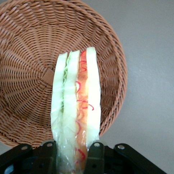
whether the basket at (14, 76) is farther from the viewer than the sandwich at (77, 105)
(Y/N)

Y

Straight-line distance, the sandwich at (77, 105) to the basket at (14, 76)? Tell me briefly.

20.9 cm or so.

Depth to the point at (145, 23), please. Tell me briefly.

Roughly 30.3 cm from the viewpoint.

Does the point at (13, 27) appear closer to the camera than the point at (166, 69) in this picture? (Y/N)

Y

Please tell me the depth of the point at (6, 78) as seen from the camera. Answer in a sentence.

The depth is 29.1 cm.

